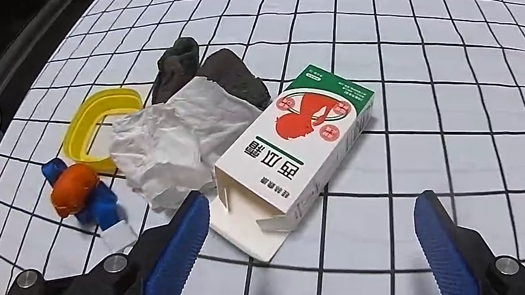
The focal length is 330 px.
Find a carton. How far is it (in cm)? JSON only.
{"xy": [275, 170], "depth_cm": 17.7}
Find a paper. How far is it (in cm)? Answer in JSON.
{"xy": [167, 148], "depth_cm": 18.4}
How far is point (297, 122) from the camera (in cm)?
19.7
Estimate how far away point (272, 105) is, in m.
0.20
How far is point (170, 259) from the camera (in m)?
0.08
